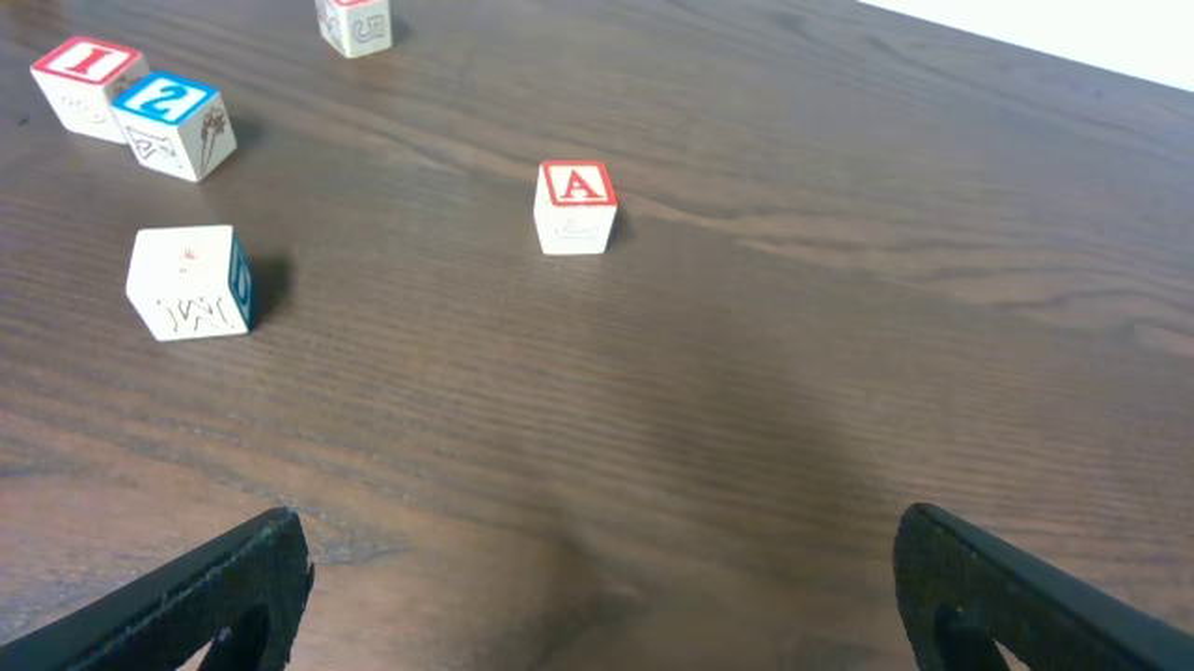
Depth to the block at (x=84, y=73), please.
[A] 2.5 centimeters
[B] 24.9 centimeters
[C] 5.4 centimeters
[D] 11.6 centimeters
[B]

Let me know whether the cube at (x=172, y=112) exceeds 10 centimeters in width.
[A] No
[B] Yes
[A]

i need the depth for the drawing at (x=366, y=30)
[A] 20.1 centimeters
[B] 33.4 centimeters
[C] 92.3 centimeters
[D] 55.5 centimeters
[B]

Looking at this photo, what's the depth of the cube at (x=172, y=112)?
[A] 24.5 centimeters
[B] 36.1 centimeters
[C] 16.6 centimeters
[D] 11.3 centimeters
[A]

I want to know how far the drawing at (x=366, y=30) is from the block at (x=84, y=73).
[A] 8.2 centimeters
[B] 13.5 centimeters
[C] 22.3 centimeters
[B]

